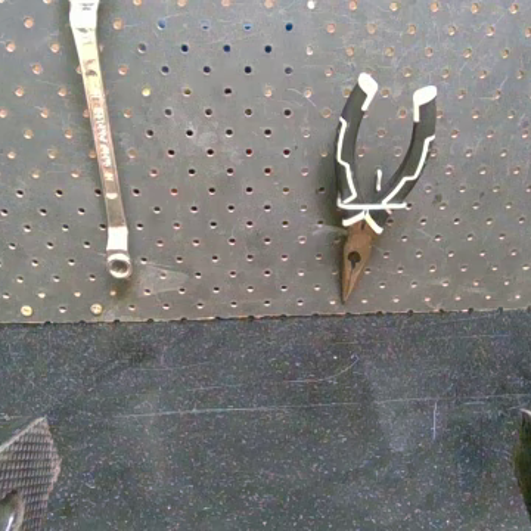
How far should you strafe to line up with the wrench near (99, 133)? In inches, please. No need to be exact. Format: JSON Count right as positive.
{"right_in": -5}

